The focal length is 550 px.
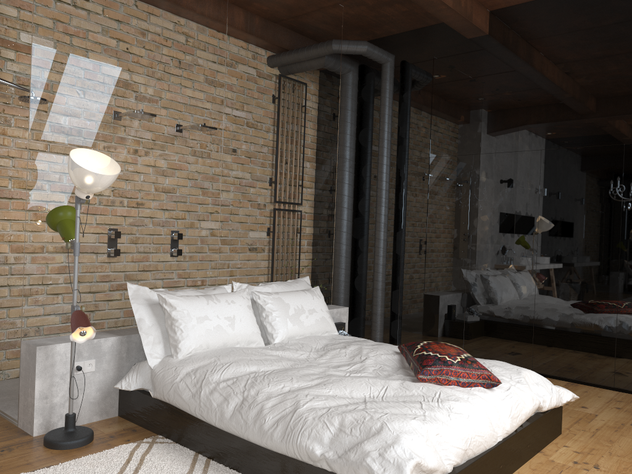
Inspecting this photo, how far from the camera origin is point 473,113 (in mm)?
5312

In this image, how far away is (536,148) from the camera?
4.92m

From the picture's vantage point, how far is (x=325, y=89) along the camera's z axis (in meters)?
5.09

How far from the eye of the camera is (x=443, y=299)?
5.48m

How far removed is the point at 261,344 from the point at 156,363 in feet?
2.46

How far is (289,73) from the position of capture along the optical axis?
472 centimetres

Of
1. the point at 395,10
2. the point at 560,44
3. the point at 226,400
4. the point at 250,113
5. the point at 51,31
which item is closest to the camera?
the point at 226,400

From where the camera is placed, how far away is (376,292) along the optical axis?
18.7 ft

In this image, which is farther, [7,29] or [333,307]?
[333,307]

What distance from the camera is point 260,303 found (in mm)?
3904

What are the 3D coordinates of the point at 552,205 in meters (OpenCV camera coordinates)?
(2.08, -0.27, 4.82)

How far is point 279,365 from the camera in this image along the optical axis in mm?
3234

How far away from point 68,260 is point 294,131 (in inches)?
92.6

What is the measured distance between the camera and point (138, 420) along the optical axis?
3.23 metres

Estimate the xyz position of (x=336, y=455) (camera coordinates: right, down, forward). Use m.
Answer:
(0.08, 0.89, 2.24)

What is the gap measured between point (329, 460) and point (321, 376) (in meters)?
0.76

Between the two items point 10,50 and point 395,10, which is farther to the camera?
point 395,10

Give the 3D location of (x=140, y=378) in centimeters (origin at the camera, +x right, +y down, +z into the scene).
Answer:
(-103, 83, 322)

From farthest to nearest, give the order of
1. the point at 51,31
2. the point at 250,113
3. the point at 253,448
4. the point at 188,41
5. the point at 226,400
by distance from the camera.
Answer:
1. the point at 250,113
2. the point at 188,41
3. the point at 51,31
4. the point at 226,400
5. the point at 253,448

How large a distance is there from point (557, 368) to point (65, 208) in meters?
4.10

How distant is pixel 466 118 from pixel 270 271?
2477 millimetres

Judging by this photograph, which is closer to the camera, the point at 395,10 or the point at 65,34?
the point at 65,34

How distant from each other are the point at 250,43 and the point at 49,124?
180 centimetres
